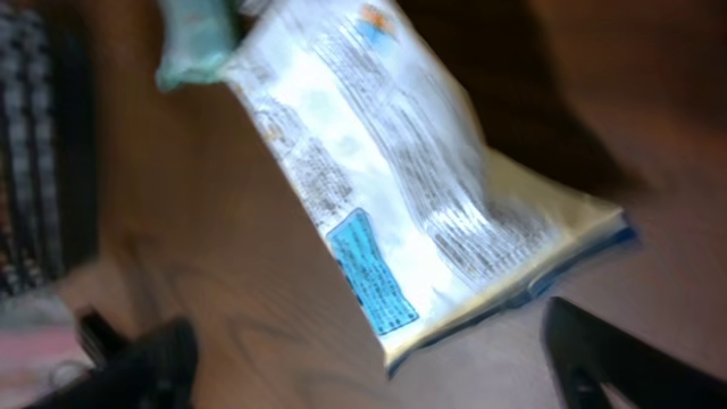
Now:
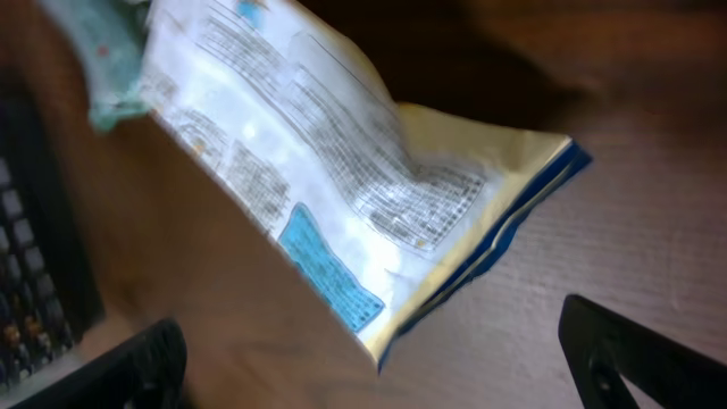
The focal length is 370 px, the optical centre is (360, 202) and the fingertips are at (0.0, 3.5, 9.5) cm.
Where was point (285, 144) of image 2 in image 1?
[364, 154]
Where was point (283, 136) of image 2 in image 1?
[364, 146]
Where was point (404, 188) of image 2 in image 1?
[474, 220]
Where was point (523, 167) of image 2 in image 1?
[577, 224]
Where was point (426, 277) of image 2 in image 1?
[464, 302]
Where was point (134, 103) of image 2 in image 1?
[205, 72]
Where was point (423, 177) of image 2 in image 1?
[494, 215]
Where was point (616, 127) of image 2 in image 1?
[661, 208]
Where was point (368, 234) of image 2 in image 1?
[426, 252]
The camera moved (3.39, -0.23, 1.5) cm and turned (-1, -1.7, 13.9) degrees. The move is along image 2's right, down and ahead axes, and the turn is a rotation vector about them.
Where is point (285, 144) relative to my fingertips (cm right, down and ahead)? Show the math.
Match in image 1: (364, 154)
Lens distortion: small
With the camera's turn undone = (364, 154) rotated by (1, 1.7, -13.9) degrees = (362, 147)
Shift in x = 362 - 285 = 77 px
Pixels from centre = 362 - 360 = 2 px
Depth = (focal length × move right - pixels from centre × move ahead) / shift = (370 × 3.39 - 2 × 1.5) / 77 = (1254.3 - 3) / 77 = 1251.3 / 77 = 16.3 cm
Right of the camera = (x - centre x) × depth / focal length = (285 - 360) × 16.3 / 370 = -3.3 cm
Down from the camera = (y - centre y) × depth / focal length = (144 - 202) × 16.3 / 370 = -2.6 cm
From the fingertips = (right, down, depth) - fingertips = (-3.3, -2.6, 16.3) - (0.0, 3.5, 9.5) = (-3.3, -6.1, 6.8) cm
If I closed now, would that point be between the fingertips? no
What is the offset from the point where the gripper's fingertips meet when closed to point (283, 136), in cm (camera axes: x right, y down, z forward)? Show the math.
Match in image 1: (364, 146)
Lens distortion: small
With the camera's turn undone = (364, 146) rotated by (1, 1.7, -13.9) degrees = (361, 139)
Shift in x = 361 - 283 = 78 px
Pixels from centre = 361 - 360 = 1 px
Depth = (focal length × move right - pixels from centre × move ahead) / shift = (370 × 3.39 - 1 × 1.5) / 78 = (1254.3 - 1.5) / 78 = 1252.8 / 78 = 16.1 cm
Right of the camera = (x - centre x) × depth / focal length = (283 - 360) × 16.1 / 370 = -3.4 cm
Down from the camera = (y - centre y) × depth / focal length = (136 - 202) × 16.1 / 370 = -2.9 cm
From the fingertips = (right, down, depth) - fingertips = (-3.4, -2.9, 16.1) - (0.0, 3.5, 9.5) = (-3.4, -6.4, 6.6) cm
If I closed now, would that point be between the fingertips? no
